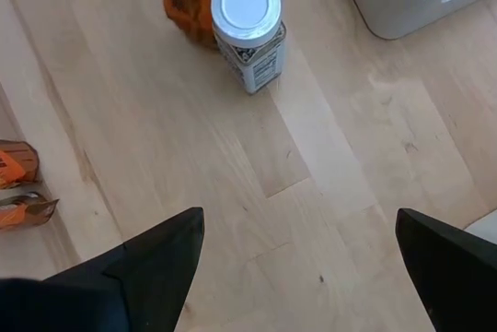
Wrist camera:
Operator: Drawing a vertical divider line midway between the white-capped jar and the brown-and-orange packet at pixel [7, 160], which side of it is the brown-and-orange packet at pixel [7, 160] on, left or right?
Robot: left
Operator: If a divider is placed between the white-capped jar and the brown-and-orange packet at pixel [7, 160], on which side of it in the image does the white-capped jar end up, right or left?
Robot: right
